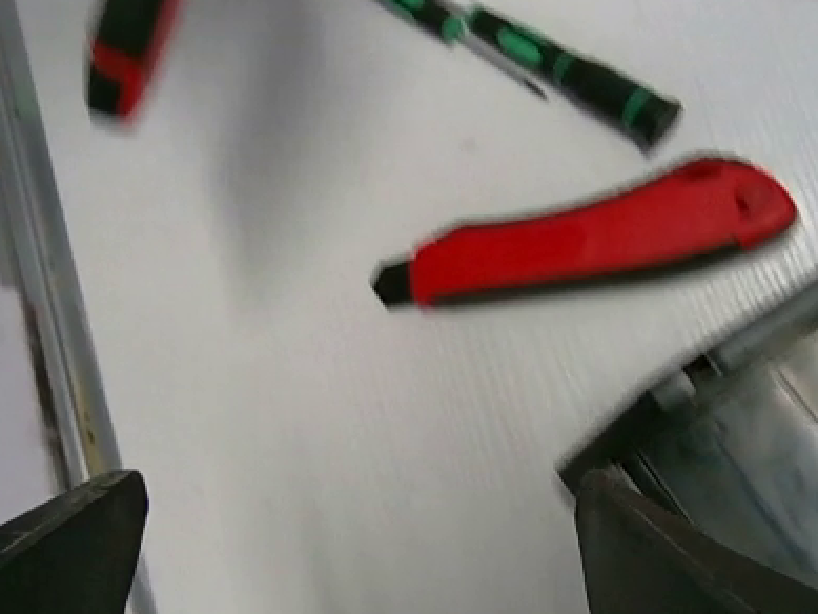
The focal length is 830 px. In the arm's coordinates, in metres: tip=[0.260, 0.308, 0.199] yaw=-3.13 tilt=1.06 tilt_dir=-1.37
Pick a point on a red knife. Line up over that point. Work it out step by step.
Red knife: pixel (709, 209)
Spot straight below the gripper: (531, 505)
Error right in the image: about 0.069 m
Error up in the image: about 0.102 m
Image right, in the arm's axes = (cos(yaw), sin(yaw)) = (cos(-3.13), sin(-3.13)) = (-1.000, -0.012)
Image up, in the arm's axes = (-sin(yaw), cos(yaw)) = (0.012, -1.000)
Move = error right * image right + error up * image up = 0.069 * (-1.000, -0.012) + 0.102 * (0.012, -1.000) = (-0.068, -0.103) m
Goal = tip + move = (0.260, 0.308) + (-0.068, -0.103) = (0.192, 0.205) m
Distance to move = sqrt((-0.068)^2 + (-0.103)^2) = 0.123 m
Lined up already (within 0.02 m)? 0.123 >= 0.02, so no
